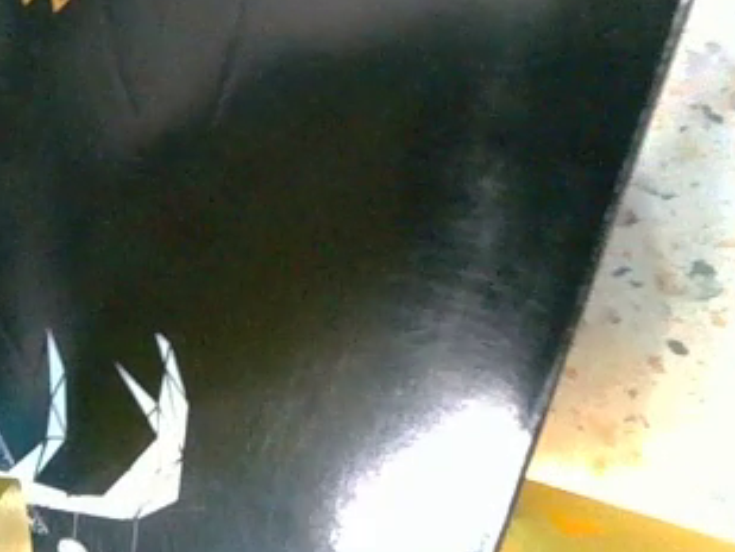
### From where this photo was taken, how far away is pixel x=403, y=472? A rough figure will do.
9 cm

### Depth estimate for the cover at x=177, y=74, please. A rough figure will do.
7 cm

### Distance, the cover at x=177, y=74 to pixel x=403, y=472? A rough figure will do.
4 cm

### How much distance separates the camera from pixel x=96, y=146? A rough figure will do.
8 cm

### Which is at less depth: pixel x=105, y=510 or pixel x=348, y=205?
Pixel x=348, y=205

### Compute the depth of pixel x=586, y=39 in camera coordinates. A rough figure will do.
6 cm

### I'm wondering how far pixel x=586, y=39 is from pixel x=96, y=146. A rough figure will do.
4 cm

### Please tell me the depth of pixel x=241, y=272 as seen from the camera. A rough figure will do.
8 cm

